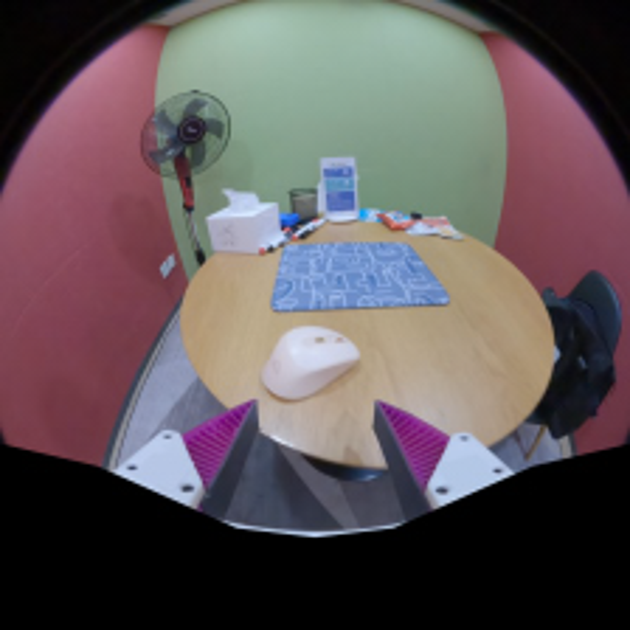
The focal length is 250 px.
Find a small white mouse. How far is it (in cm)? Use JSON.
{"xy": [305, 358], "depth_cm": 24.8}
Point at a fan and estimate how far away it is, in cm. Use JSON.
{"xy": [189, 133], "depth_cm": 69.6}
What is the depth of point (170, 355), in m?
1.277
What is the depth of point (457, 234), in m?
0.616
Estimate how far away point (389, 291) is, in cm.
40.0
